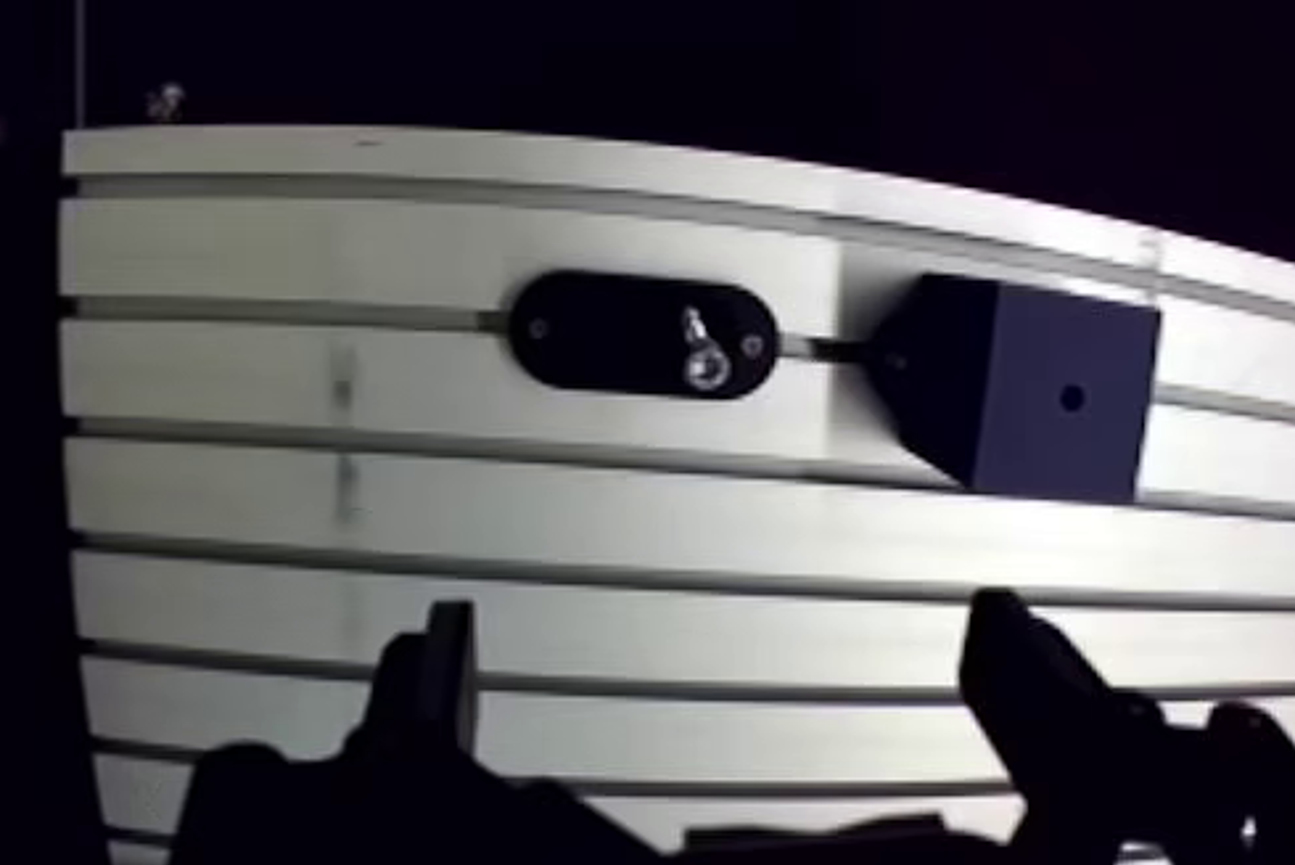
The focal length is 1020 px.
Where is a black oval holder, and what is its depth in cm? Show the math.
Location: (643, 334)
Edge pixels: (505, 325), (779, 344)
Apparent span = √((779 − 505)² + (344 − 325)²) = 275 px
Real span ≈ 10.6 cm
Distance = focal length × real span / apparent span = 1020 × 10.6 / 275 = 39.3 cm
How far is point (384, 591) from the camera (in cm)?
41.7
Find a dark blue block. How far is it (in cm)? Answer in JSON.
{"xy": [1029, 392], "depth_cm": 32.9}
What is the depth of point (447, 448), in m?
0.407
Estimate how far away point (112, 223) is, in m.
0.373
